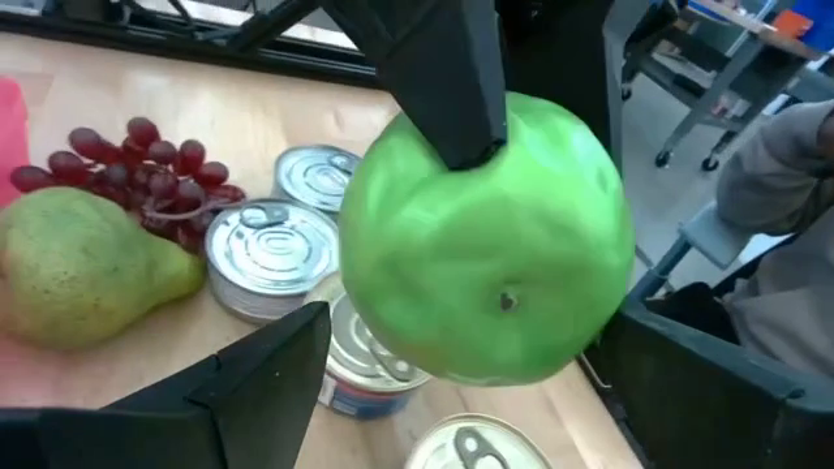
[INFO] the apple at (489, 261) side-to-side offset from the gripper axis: Right 0.4 centimeters.
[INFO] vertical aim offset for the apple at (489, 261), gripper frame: Up 2.2 centimeters.
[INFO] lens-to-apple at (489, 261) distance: 8.5 centimeters.
